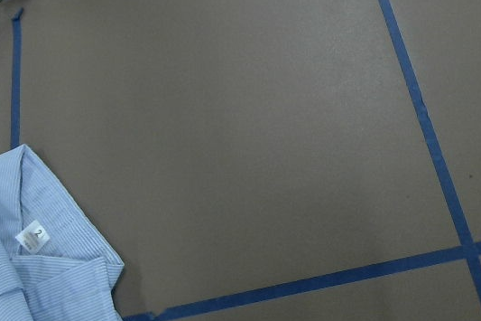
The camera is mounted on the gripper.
Compared to the shirt at pixel [48, 296], which way vertically is the small white neck label at pixel [34, 236] in the image, down or up?
(A) down
(B) up
-> B
Given a 0.46in finger opening, is the small white neck label at pixel [34, 236] too wide?
(A) No
(B) Yes
-> B
To sit in the horizontal centre of the image, should the small white neck label at pixel [34, 236] move right or left?
(A) right
(B) left
-> A
